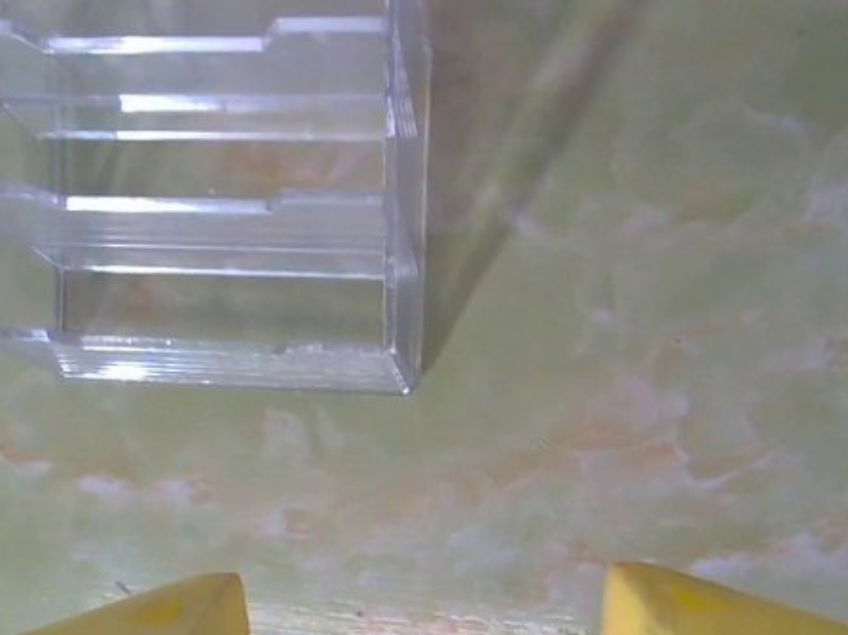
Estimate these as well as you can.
left/right shift for the tray near (160,126) - 2.8 inches left
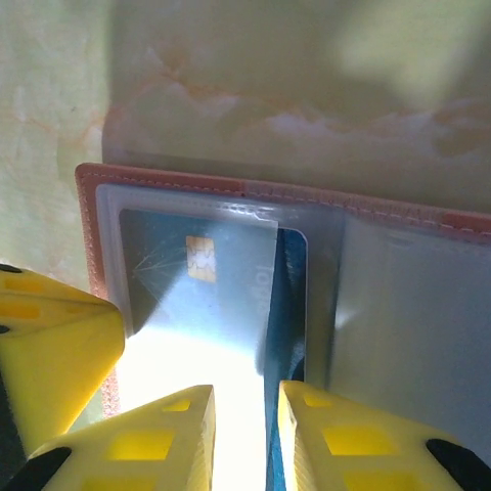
left/right shift for the open card holder near (340,297) - 0.8 inches right
